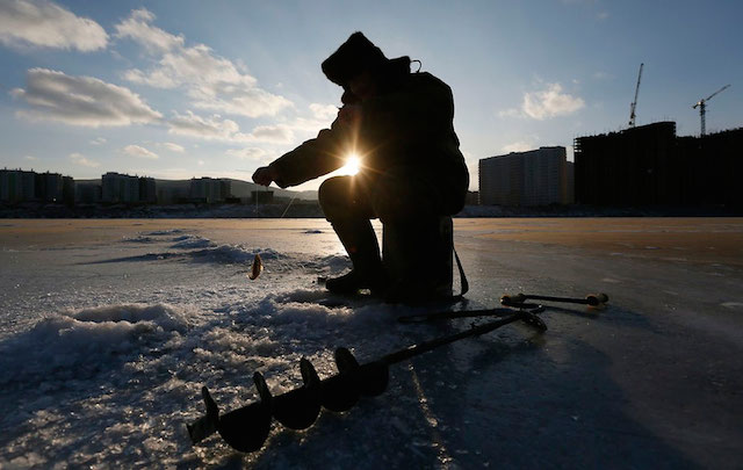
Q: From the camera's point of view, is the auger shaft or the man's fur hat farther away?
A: That would be the man's fur hat.
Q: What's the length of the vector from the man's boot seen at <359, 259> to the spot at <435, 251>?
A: Approximately 0.45 m.
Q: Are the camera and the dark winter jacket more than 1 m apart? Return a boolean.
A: True
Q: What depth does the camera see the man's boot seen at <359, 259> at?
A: Roughly 2.27 m.
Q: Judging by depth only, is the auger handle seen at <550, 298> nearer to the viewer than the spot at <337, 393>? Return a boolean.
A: False
